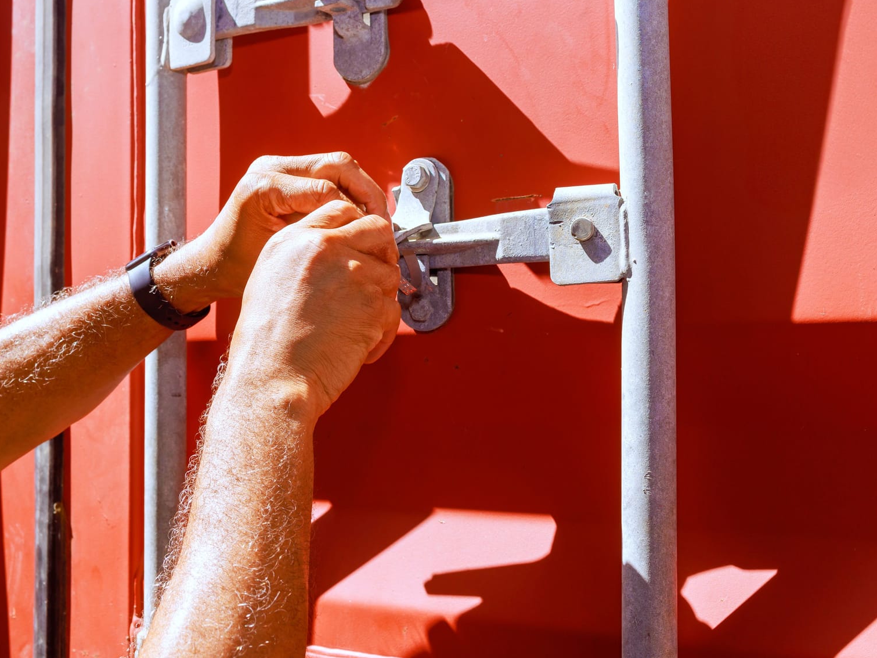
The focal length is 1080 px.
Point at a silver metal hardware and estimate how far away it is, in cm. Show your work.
Pixel: (500, 240)
Edge pixels: (397, 247), (625, 231)
Size in pixels = √((625 − 397)² + (247 − 231)²) = 229 px
Actual size ≈ 15.6 cm
Distance from the camera = focal length × actual size / size in pixels = 1080 × 15.6 / 229 = 73.6 cm
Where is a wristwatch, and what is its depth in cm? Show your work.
Pixel: (154, 293)
Edge pixels: (138, 256), (181, 329)
Size in pixels = √((181 − 138)² + (329 − 256)²) = 85 px
Actual size ≈ 6.7 cm
Distance from the camera = focal length × actual size / size in pixels = 1080 × 6.7 / 85 = 85.1 cm
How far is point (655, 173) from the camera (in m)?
0.672
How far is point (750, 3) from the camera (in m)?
0.719
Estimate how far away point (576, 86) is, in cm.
76.0
